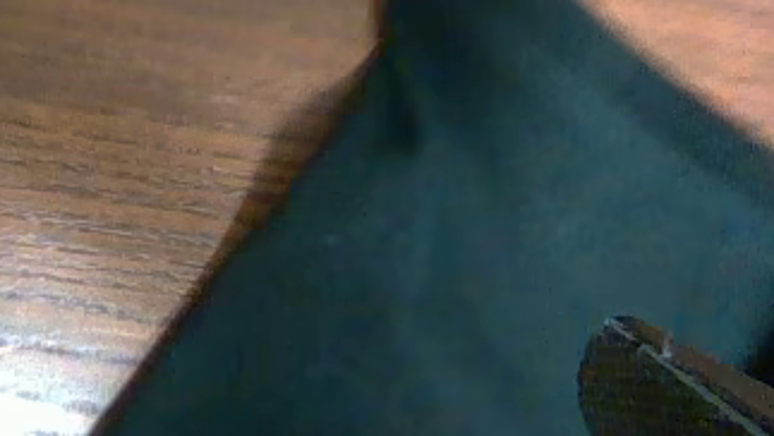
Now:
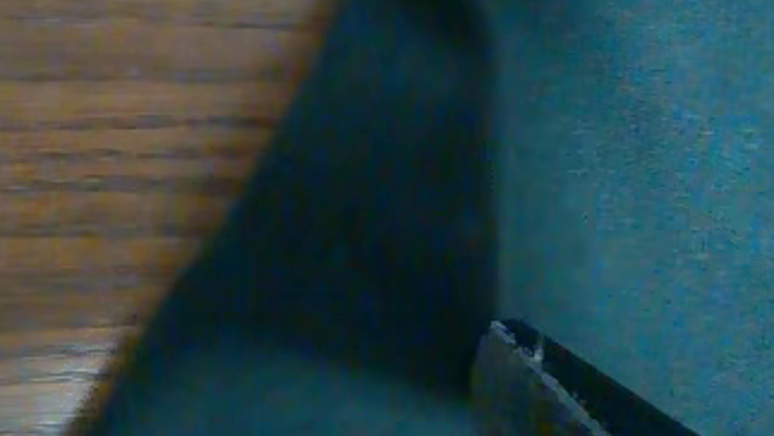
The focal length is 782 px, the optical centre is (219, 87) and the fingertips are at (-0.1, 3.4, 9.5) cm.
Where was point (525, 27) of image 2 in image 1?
[451, 139]
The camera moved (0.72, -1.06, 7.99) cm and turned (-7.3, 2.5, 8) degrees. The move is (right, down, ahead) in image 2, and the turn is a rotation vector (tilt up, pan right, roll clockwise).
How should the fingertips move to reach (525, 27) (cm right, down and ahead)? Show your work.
Same point in image 1: (451, 139)
Lens distortion: small
Without the rotation = (451, 139) rotated by (7.3, -2.5, -8) degrees = (413, 9)
Disparity in x = 413 − 525 = -112 px
Pixels from centre = 413 − 219 = 194 px
Depth = (focal length × move right − pixels from centre × move ahead) / disparity = (782 × 0.72 − 194 × 7.99) / (-112) = (563.04 − 1550.06) / (-112) = -987.02 / (-112) = 8.8 cm
Right of the camera = (x − centre x) × depth / focal length = (525 − 219) × 8.8 / 782 = 3.4 cm
Down from the camera = (y − centre y) × depth / focal length = (27 − 87) × 8.8 / 782 = -0.7 cm
Offset = (right, down, depth) − fingertips = (3.4, -0.7, 8.8) − (-0.1, 3.4, 9.5) = (3.5, -4.1, -0.7) cm
If I closed now, would that point be between the fingertips? no
